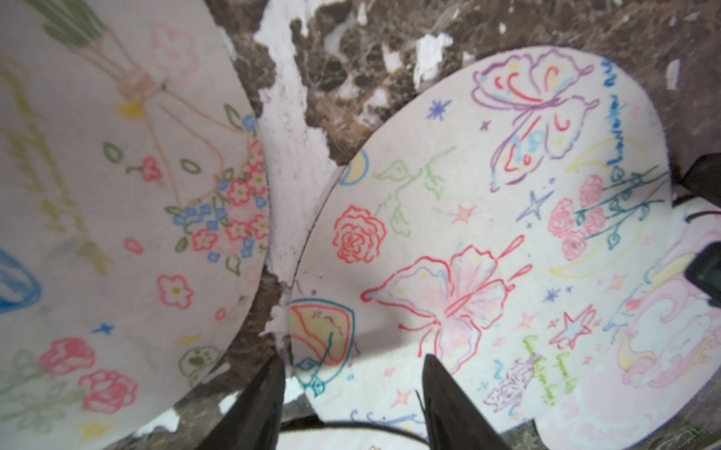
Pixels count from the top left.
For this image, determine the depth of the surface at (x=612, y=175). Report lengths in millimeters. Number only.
108

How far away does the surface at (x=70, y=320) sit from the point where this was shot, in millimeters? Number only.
72

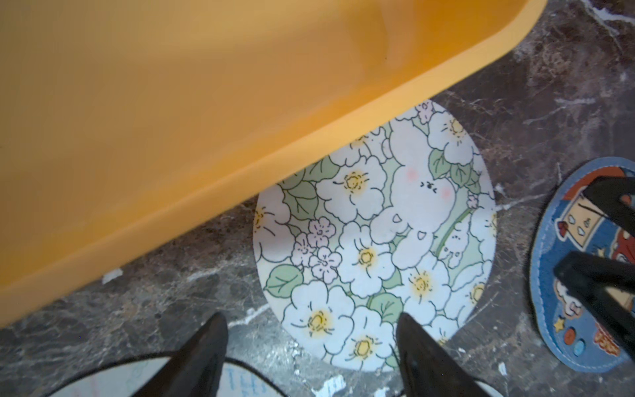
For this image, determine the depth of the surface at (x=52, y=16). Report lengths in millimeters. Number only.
104

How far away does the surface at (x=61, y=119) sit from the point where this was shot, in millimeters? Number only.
106

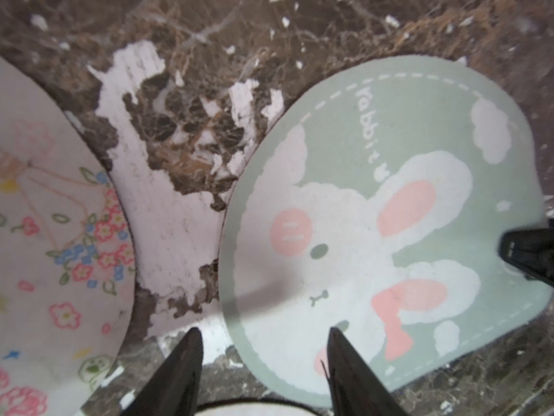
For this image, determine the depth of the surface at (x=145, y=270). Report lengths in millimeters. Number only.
94

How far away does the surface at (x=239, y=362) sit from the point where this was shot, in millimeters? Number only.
118

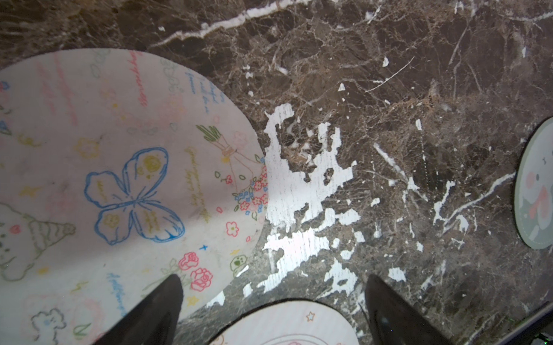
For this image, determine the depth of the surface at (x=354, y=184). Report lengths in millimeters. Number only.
184

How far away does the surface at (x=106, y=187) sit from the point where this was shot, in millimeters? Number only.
121

